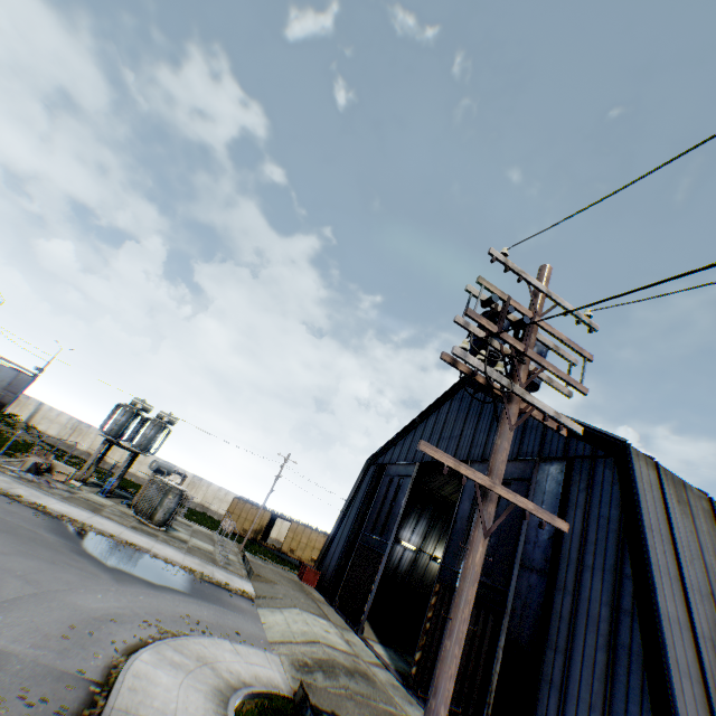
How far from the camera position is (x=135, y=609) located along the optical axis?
12.6m

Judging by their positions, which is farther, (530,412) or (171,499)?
(171,499)

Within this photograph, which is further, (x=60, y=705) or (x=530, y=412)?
(x=60, y=705)

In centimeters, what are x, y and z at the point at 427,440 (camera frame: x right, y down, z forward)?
(504, 593, 2580)

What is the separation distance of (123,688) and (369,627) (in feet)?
65.3

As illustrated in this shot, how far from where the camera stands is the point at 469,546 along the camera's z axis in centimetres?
421

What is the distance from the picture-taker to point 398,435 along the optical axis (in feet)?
99.5

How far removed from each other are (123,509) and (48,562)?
48.6ft

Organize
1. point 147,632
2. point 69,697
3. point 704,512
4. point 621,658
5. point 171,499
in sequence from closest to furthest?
1. point 69,697
2. point 621,658
3. point 147,632
4. point 704,512
5. point 171,499

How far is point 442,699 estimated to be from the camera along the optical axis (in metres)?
3.55

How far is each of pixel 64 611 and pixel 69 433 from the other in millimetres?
41851

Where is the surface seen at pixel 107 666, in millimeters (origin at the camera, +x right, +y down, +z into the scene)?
(-6253, 7708, 8953)

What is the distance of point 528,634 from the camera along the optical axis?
1238cm

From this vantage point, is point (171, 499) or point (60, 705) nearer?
point (60, 705)

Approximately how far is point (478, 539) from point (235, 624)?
52.9 feet

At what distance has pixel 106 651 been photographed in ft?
31.2

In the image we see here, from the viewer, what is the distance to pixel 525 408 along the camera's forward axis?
17.3 ft

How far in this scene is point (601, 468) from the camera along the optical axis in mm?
13281

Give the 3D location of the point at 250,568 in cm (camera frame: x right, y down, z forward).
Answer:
(-750, 1464, 2486)

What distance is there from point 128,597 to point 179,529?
1712 centimetres

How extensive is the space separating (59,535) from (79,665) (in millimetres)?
10000

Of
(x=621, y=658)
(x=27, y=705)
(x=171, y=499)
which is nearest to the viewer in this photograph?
(x=27, y=705)

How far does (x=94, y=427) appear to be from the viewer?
145 feet
